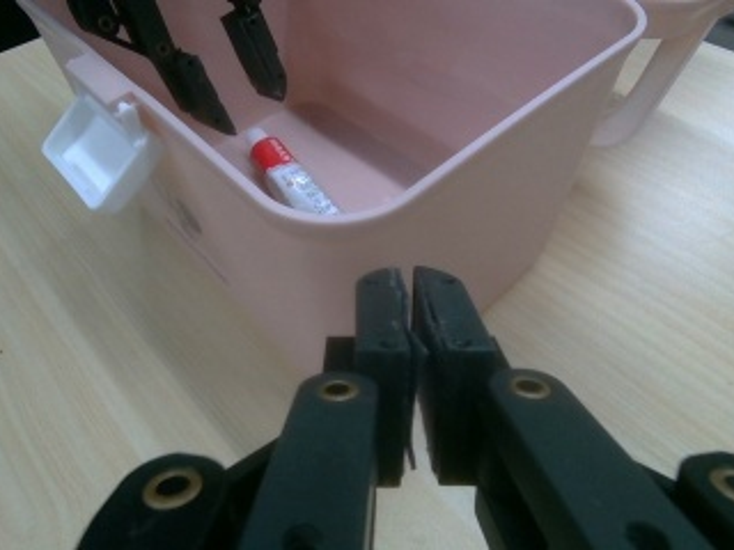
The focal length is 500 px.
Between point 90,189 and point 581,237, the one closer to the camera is point 90,189.
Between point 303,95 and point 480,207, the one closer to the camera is point 480,207.
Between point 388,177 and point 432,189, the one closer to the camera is point 432,189.
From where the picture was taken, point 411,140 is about 31 centimetres away.
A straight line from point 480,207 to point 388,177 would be 16 centimetres long.
